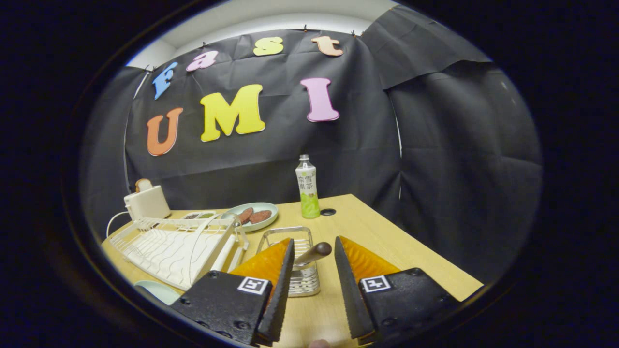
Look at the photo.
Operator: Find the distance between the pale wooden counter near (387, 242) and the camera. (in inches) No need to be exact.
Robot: It's 11 in away.
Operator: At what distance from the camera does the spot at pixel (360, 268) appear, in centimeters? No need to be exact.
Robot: About 9 cm.
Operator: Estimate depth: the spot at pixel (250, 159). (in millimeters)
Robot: 670 mm from the camera.
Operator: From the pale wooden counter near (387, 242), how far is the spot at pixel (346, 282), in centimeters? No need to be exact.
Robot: About 26 cm, straight-line.
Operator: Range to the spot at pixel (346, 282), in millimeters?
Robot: 78 mm or so.
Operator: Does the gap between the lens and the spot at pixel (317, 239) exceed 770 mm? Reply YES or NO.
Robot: NO
